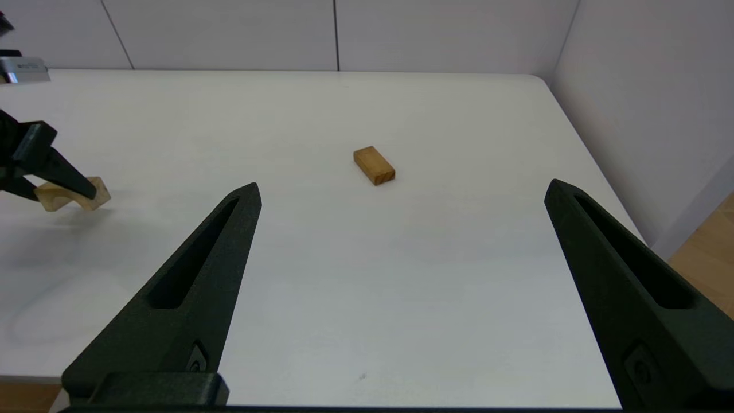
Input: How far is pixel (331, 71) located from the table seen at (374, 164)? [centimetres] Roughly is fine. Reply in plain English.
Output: Taking depth into account, pixel (331, 71) and the table seen at (374, 164) are 30 cm apart.
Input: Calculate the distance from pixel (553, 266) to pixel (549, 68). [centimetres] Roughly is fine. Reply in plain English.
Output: In the real scene, pixel (553, 266) and pixel (549, 68) are separated by 43 cm, point to point.
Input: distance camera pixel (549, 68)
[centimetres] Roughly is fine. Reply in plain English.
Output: Pixel (549, 68) sits 64 cm from the camera.
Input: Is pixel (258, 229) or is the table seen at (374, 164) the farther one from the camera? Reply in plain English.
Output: Of pixel (258, 229) and the table seen at (374, 164), the one farther from the camera is the table seen at (374, 164).
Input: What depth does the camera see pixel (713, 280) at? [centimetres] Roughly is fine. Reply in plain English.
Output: From the viewpoint of this photo, pixel (713, 280) is 44 cm away.
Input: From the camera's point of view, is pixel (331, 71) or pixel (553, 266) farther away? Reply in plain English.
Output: Of pixel (553, 266) and pixel (331, 71), the camera is farther from pixel (331, 71).
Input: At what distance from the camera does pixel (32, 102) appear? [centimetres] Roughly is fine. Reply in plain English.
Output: Pixel (32, 102) lies at roughly 60 cm from the camera.
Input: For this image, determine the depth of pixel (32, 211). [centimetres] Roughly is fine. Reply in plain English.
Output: As far as I can tell, pixel (32, 211) is 42 cm from the camera.
